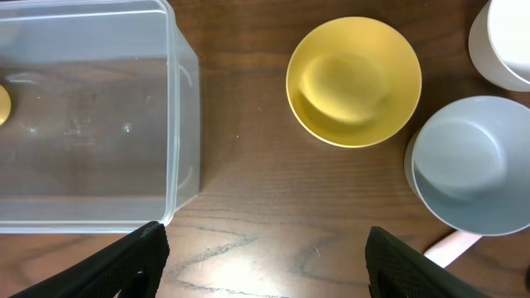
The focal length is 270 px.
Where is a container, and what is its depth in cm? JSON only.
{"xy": [175, 99], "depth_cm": 20.8}
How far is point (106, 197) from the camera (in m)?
0.30
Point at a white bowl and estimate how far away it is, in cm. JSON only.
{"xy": [505, 41], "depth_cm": 27.1}
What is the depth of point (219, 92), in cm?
29.8
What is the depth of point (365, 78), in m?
0.28
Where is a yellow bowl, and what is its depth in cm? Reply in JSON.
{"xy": [355, 79], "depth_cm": 28.3}
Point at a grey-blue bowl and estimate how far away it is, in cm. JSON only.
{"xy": [468, 166], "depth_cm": 26.9}
